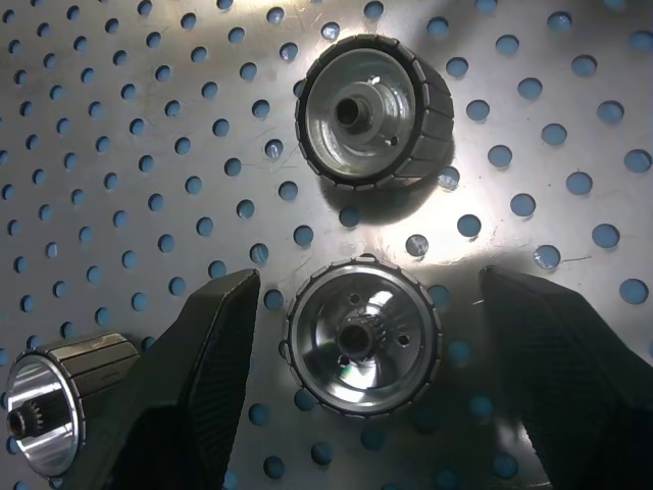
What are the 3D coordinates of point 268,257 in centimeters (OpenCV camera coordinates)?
(-1.8, 0.3, 12.3)

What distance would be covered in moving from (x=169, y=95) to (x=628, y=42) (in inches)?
5.53

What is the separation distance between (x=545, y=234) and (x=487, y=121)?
0.035 metres

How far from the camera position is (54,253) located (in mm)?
145

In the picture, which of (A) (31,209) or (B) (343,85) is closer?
(B) (343,85)

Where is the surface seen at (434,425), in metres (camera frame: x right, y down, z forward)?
(0.028, 0.047, 0.105)

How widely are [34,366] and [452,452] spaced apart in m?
0.116

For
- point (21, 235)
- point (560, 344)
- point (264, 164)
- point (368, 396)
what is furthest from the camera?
point (21, 235)

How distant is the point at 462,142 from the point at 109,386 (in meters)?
0.122

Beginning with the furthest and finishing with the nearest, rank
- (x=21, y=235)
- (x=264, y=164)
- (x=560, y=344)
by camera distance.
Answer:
(x=21, y=235), (x=264, y=164), (x=560, y=344)

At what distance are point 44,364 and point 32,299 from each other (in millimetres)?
50

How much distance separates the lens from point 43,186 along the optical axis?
0.151 metres

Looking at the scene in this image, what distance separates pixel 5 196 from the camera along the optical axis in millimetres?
156

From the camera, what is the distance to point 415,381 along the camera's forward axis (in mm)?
89

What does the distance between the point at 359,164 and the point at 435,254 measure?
33 millimetres

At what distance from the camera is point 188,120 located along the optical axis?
0.137 metres

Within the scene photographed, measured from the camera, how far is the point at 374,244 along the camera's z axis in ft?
0.381

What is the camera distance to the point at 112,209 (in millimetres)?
141

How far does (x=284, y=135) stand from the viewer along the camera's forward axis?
12.7 cm

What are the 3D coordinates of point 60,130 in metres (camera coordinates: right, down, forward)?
(-0.103, -0.046, 0.152)

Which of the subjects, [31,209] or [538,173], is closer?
[538,173]

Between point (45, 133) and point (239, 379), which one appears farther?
point (45, 133)

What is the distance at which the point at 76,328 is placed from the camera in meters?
0.139
